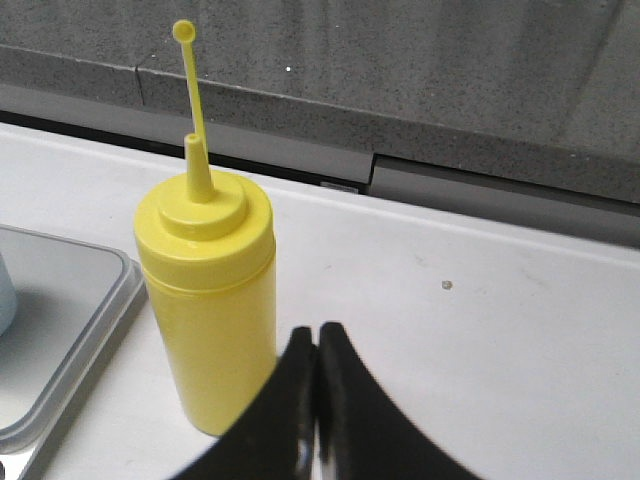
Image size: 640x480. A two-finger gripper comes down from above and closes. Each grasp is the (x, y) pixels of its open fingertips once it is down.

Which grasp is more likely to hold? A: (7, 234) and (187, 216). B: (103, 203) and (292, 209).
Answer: B

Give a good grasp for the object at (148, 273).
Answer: [[104, 212], [294, 192]]

